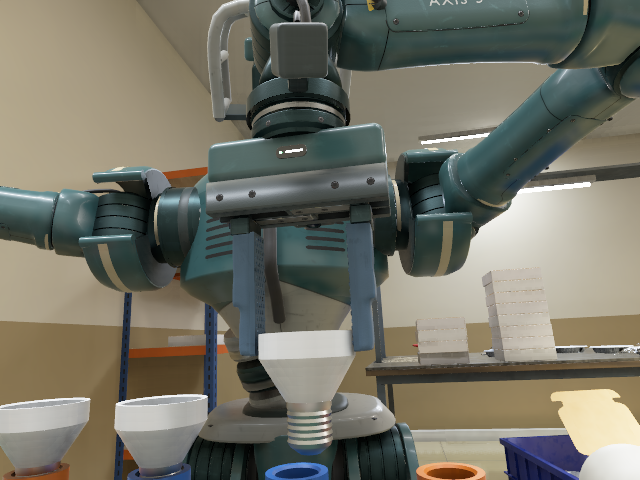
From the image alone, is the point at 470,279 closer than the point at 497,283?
No

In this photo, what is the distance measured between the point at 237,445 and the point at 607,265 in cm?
442.7

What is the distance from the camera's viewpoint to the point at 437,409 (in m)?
4.064

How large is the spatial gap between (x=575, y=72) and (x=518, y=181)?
5.30 inches

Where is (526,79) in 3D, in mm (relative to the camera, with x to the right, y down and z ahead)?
(1565, -1216, 3284)

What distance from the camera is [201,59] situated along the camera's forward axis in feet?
9.447

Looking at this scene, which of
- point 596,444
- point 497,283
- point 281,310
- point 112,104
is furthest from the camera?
point 112,104

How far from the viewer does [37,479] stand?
277 millimetres

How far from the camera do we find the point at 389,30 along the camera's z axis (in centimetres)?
29.0

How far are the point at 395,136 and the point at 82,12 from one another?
2808 millimetres

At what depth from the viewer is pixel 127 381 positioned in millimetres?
2008

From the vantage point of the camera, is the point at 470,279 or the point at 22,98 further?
the point at 470,279

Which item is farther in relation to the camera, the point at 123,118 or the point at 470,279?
the point at 470,279

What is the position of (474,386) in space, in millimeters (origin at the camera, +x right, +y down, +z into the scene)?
(1444, 1369, 4049)

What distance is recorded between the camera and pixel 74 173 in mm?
1787

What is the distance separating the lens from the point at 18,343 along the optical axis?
145.7cm

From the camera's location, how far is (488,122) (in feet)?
12.861

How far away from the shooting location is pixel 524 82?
3.322 m

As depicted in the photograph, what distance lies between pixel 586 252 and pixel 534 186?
1942 mm

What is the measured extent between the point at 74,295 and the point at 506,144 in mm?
1756

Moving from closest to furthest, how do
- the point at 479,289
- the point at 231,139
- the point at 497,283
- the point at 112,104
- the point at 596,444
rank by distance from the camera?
the point at 596,444
the point at 497,283
the point at 112,104
the point at 231,139
the point at 479,289

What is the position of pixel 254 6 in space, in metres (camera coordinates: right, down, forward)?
(-0.043, -0.152, 0.281)

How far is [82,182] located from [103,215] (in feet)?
4.724
